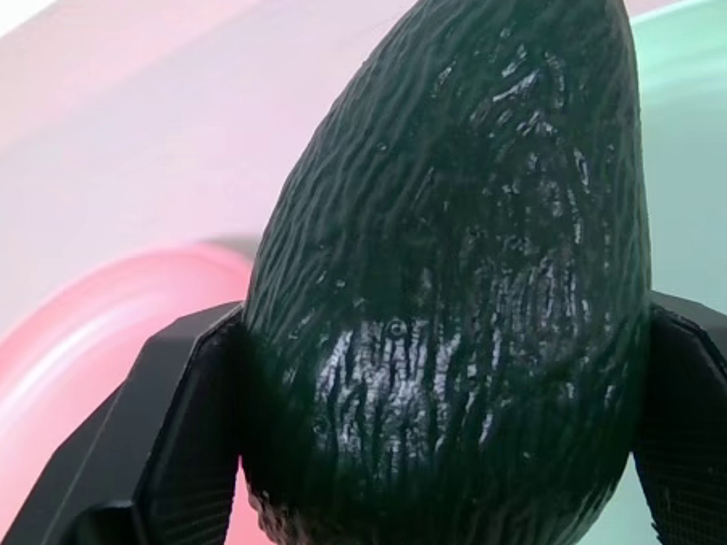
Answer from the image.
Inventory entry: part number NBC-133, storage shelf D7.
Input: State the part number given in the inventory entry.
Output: The part number is NBC-133.
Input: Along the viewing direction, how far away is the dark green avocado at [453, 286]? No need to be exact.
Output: Looks like 3 in.
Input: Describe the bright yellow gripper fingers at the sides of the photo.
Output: The gripper fingers are black, not yellow.
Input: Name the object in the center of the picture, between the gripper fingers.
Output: A dark green avocado, possibly artificial
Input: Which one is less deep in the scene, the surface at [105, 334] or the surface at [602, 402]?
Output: It looks like the surface at [602, 402] is nearer.
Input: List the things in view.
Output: Dark green avocado, black gripper fingers, pink dish, mint green dish, pale surface
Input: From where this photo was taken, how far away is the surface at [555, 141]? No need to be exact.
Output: Approximately 3 in.
